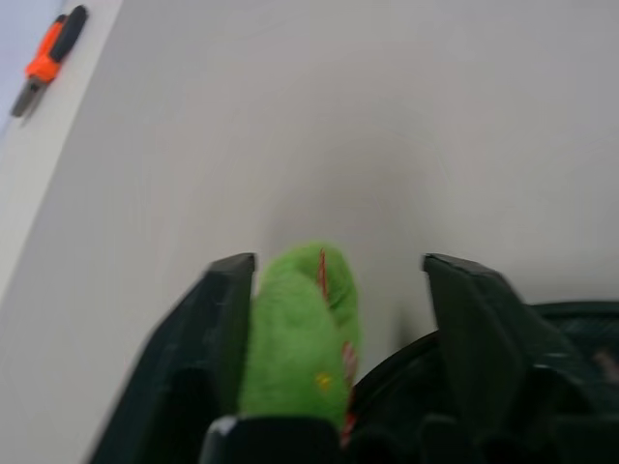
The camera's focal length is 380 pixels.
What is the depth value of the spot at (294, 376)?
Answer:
82 mm
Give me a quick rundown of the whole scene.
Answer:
Two dark gripper fingers reach in from the bottom over a plain grey surface, with a soft-looking green item with red marks by the left one. A dark item with a rounded rim sits at the lower right. An orange and black tool lies near the top left corner.
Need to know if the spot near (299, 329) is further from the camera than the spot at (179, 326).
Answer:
yes
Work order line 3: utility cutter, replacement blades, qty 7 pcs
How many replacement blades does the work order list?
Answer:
It lists 7 pcs.
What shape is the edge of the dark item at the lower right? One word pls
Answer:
Curved
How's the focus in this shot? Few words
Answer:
Soft and blurry overall
